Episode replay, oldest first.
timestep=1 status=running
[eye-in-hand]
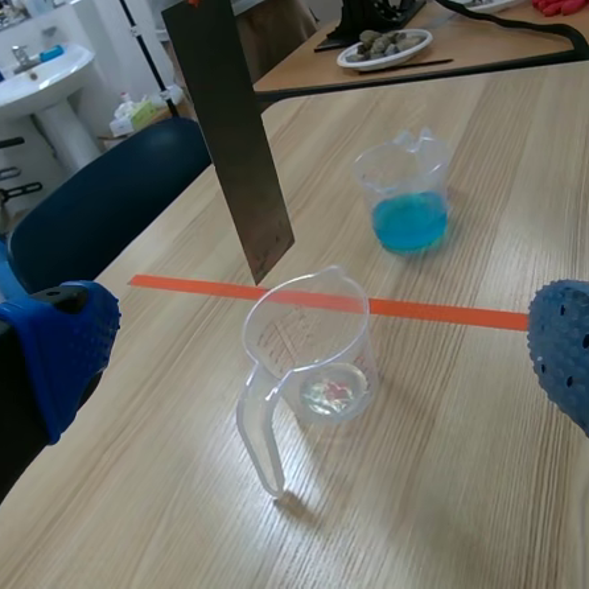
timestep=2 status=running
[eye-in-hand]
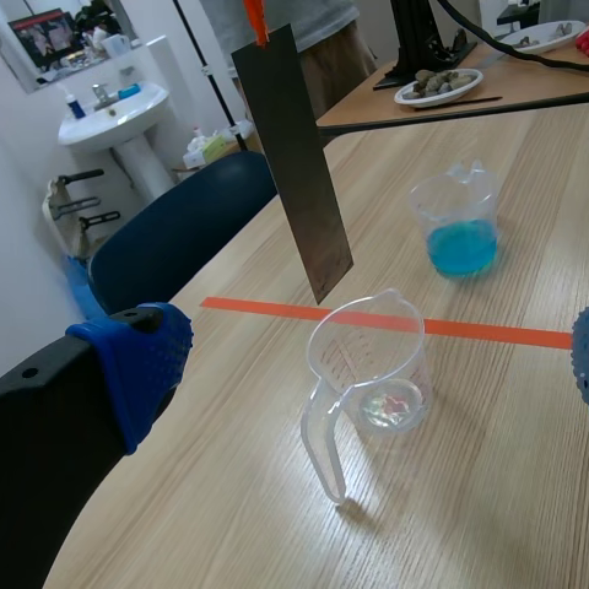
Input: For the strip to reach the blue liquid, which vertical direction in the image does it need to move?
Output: Up.
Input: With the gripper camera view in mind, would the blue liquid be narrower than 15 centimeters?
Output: Yes.
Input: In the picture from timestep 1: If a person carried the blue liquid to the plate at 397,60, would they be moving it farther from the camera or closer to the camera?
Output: Farther.
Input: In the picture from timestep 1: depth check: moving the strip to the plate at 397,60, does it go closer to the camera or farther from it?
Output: Farther.
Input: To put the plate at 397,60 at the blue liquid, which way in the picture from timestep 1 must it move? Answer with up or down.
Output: Down.
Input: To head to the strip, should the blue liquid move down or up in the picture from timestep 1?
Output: Down.
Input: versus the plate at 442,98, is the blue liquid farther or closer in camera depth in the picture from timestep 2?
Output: Closer.
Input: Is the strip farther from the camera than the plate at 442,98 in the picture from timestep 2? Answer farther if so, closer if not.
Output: Closer.
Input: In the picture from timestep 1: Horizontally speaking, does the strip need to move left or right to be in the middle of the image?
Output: Left.
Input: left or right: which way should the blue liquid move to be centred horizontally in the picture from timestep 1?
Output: Left.
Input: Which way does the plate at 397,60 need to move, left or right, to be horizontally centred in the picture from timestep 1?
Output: Left.
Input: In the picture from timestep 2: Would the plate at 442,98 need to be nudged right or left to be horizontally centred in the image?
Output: Left.
